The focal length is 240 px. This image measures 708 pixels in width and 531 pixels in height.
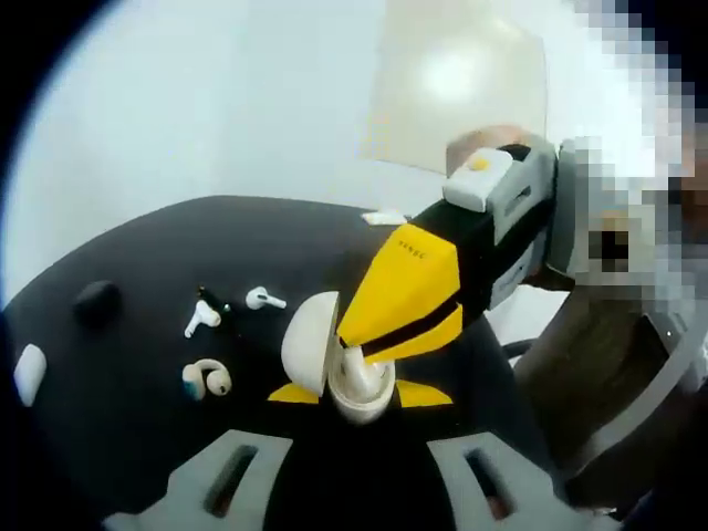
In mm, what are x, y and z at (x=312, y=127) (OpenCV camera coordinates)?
(-144, -426, 581)

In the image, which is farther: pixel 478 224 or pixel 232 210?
pixel 232 210

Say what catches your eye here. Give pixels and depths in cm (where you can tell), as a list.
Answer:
- white case [358,413]: 7.9 cm
- black mat [132,266]

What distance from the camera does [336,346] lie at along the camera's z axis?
0.313 feet

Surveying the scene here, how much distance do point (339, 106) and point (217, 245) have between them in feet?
1.751

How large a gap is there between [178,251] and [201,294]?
0.533 ft

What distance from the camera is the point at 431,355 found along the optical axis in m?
0.154

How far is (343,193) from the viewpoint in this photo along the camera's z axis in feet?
2.197

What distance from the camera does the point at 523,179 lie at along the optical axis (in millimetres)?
76

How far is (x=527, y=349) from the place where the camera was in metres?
0.366

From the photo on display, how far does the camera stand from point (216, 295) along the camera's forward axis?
0.177 m

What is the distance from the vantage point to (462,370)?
143mm

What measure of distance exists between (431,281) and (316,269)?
0.193 metres

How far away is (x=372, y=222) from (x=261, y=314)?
36.7cm

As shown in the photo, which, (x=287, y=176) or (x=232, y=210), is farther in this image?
(x=287, y=176)

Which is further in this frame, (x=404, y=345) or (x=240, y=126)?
(x=240, y=126)

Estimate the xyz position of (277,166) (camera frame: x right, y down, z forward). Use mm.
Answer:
(-261, -330, 638)

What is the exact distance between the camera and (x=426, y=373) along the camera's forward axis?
0.138 m
